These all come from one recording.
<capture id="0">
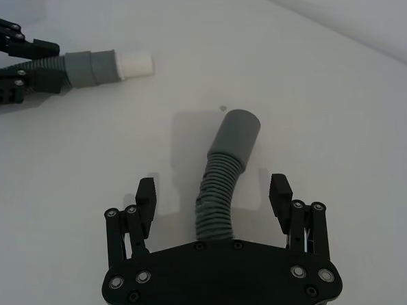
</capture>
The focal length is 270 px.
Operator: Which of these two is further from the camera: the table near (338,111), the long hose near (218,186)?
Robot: the table
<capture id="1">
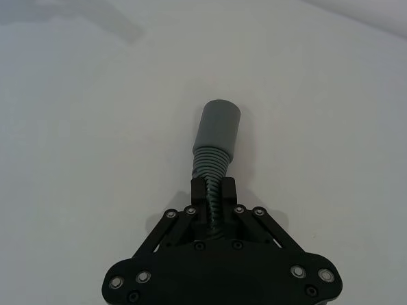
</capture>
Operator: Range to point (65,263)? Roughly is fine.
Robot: around 156 millimetres
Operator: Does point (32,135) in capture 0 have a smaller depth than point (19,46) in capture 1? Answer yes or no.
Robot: yes
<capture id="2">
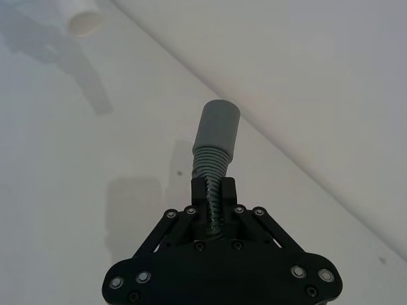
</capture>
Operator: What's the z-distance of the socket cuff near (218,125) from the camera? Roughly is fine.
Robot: around 174 millimetres
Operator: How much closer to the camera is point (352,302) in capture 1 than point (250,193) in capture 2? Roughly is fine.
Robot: 182 millimetres
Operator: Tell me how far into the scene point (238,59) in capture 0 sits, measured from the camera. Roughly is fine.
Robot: around 219 millimetres
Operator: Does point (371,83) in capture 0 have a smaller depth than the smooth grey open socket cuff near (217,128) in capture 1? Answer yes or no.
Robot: no
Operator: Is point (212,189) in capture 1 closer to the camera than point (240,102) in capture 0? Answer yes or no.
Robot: yes
